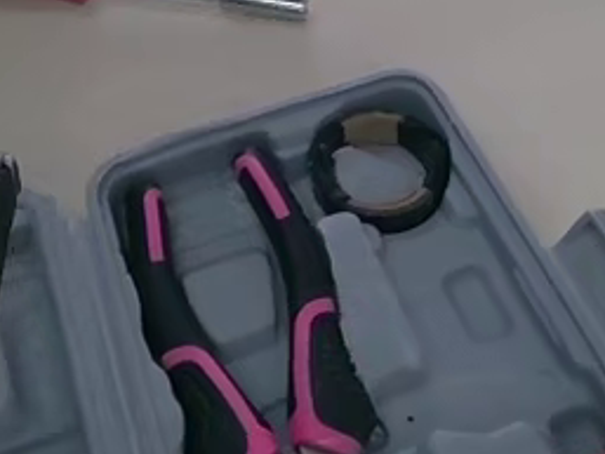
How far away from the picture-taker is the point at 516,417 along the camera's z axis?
0.838ft

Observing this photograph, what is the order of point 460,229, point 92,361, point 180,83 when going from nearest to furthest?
point 92,361, point 460,229, point 180,83

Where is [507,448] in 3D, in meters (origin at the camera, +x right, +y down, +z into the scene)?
(0.051, 0.055, 0.248)

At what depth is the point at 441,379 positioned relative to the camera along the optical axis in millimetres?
263

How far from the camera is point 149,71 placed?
13.38 inches

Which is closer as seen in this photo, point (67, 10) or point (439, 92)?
point (439, 92)

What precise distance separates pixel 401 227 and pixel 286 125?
5.0cm

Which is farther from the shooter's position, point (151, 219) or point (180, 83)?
point (180, 83)

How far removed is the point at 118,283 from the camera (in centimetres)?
27.1

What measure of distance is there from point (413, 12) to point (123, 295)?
0.16 metres

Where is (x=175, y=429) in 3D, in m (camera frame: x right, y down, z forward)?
(-0.034, 0.052, 0.251)

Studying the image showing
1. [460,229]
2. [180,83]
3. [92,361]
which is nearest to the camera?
[92,361]

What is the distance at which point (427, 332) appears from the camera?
0.27 m

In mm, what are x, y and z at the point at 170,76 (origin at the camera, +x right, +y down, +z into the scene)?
(-49, -55, 338)

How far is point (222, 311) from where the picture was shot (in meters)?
0.28

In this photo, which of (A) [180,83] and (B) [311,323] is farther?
(A) [180,83]

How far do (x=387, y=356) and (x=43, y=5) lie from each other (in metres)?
0.20

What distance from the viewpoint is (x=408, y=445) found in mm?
253

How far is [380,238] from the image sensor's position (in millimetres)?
287

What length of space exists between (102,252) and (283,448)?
7.7 cm

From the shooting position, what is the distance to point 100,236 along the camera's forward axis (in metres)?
0.28

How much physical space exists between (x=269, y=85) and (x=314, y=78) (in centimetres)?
1.7

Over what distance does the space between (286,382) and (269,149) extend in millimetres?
78
